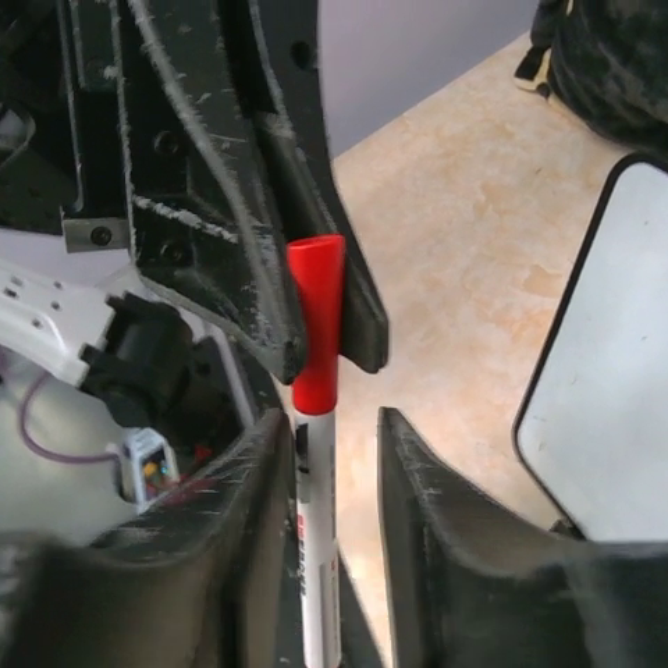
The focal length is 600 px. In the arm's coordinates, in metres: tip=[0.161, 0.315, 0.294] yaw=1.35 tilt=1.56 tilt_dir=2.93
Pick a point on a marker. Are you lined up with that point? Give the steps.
Marker: at (315, 253)
Spot straight below the gripper: (335, 421)
Offset right in the image ≈ 0.015 m, after correcting for the viewing angle (in raw pixels, the point is left of the landing spot)
Offset up in the image ≈ 0.012 m
Image right, in the arm's axes = (cos(yaw), sin(yaw)) = (cos(1.35), sin(1.35)) = (0.219, 0.976)
Image up, in the arm's axes = (-sin(yaw), cos(yaw)) = (-0.976, 0.219)
Move = offset right × image right + offset up × image up = 0.015 × (0.219, 0.976) + 0.012 × (-0.976, 0.219) = (-0.008, 0.017) m
Target = tip + move = (0.161, 0.315) + (-0.008, 0.017) = (0.153, 0.332) m
Distance to move = √((-0.008)² + 0.017²) = 0.019 m
Lined up (within 0.02 m)? 0.019 < 0.02, so yes
